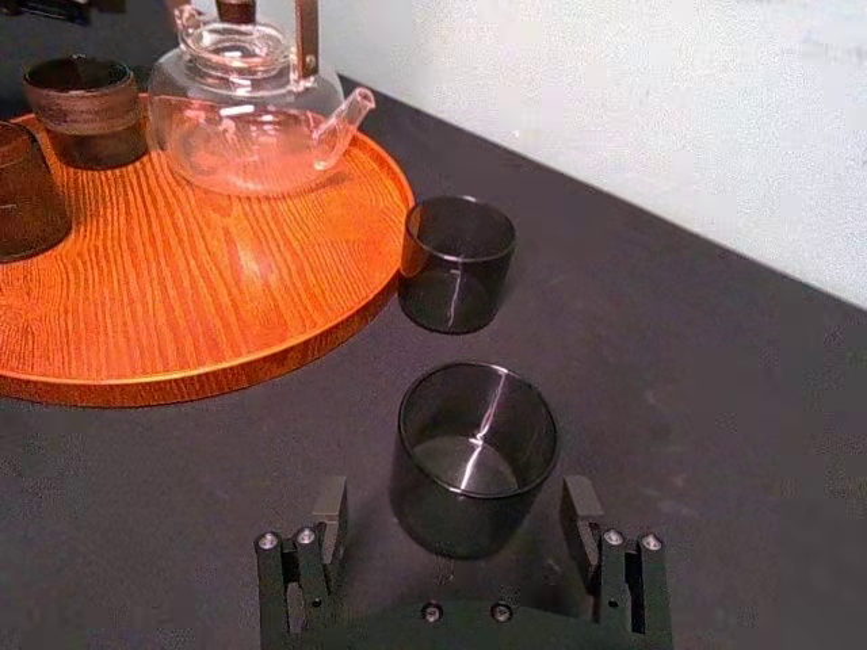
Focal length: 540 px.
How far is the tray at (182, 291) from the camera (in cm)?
33.3
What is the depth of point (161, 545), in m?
0.219
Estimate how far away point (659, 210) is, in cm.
46.2
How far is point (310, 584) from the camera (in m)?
0.143
